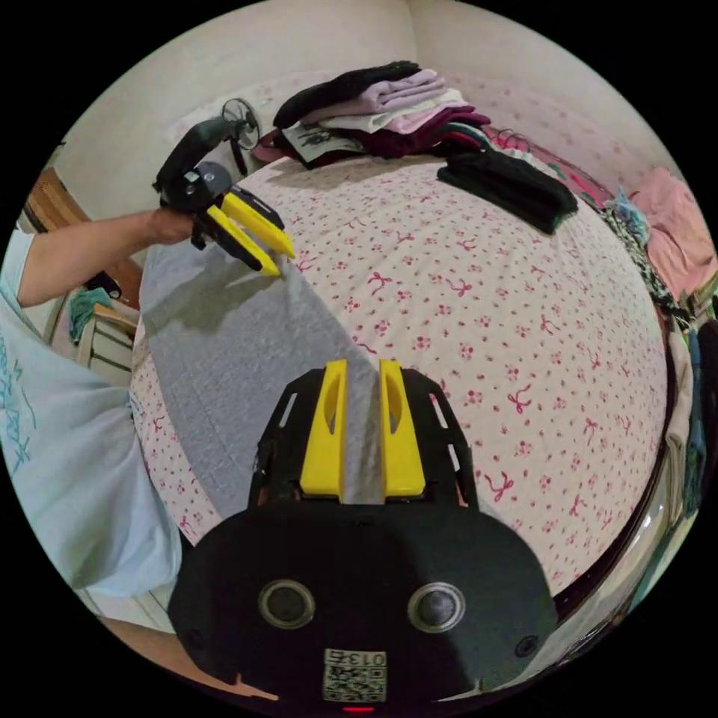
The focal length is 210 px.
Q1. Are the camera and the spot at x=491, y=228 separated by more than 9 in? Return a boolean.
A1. True

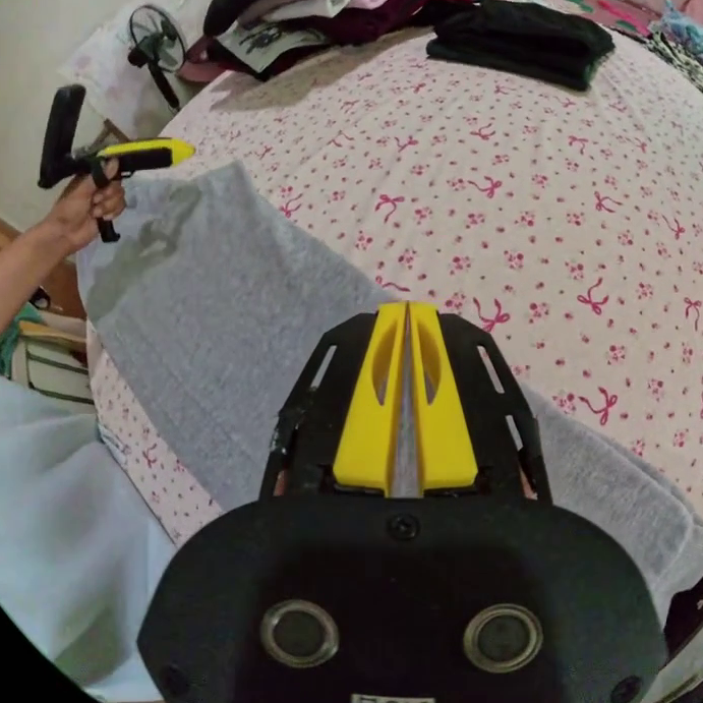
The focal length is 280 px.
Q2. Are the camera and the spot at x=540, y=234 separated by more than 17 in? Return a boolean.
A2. False

